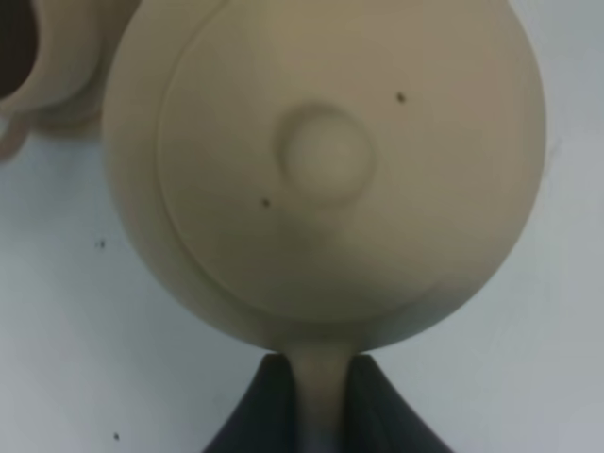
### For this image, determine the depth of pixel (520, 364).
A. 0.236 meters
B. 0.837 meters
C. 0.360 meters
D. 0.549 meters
A.

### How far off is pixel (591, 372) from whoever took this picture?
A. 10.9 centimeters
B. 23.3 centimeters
B.

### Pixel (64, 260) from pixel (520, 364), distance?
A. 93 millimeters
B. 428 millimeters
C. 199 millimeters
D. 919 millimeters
C.

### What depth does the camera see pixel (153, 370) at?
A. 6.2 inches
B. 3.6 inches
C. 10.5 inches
C.

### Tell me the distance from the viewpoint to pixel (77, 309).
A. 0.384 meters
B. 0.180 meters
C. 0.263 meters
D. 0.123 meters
C.

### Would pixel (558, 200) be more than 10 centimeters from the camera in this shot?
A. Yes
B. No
A.

